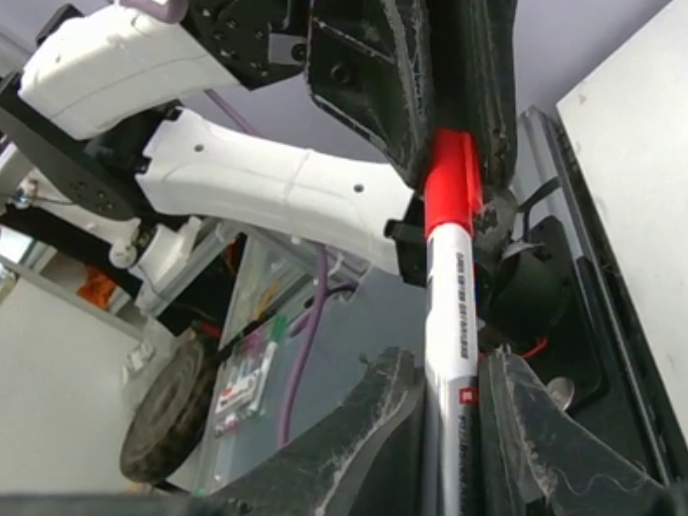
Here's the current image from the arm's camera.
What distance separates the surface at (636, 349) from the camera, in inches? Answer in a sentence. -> The distance from the camera to the surface at (636, 349) is 19.3 inches.
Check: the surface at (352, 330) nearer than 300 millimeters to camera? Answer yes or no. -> No.
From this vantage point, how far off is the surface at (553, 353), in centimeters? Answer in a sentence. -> The range from the camera to the surface at (553, 353) is 54.2 centimeters.
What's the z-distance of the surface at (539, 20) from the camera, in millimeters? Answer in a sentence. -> Looking through the camera, the surface at (539, 20) is about 725 millimeters away.
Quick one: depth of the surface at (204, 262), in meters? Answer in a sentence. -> The distance from the camera to the surface at (204, 262) is 1.498 meters.
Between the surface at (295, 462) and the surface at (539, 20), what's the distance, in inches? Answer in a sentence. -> The surface at (295, 462) and the surface at (539, 20) are 28.1 inches apart.
